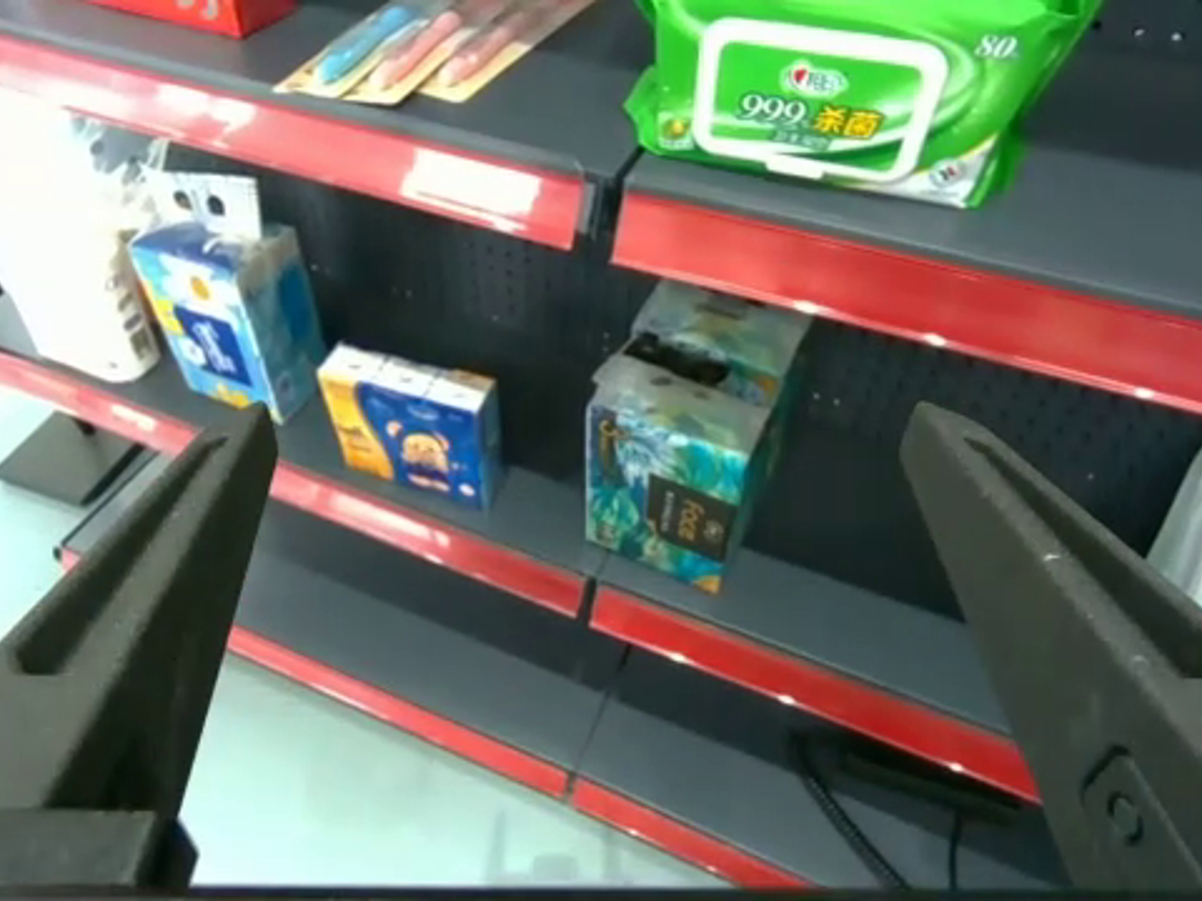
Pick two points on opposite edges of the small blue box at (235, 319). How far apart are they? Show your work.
Physical size ≈ 15.5 cm
Edge pixels: (168, 339), (312, 298)
Apparent size = √((312 − 168)² + (339 − 298)²) = 150 px
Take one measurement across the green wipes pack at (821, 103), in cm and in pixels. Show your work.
Physical size ≈ 21.1 cm
Edge pixels: (627, 103), (1027, 103)
Apparent size = 1027 − 627 = 400 px
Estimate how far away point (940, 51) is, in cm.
36.6
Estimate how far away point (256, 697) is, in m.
1.200
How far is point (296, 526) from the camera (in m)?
1.193
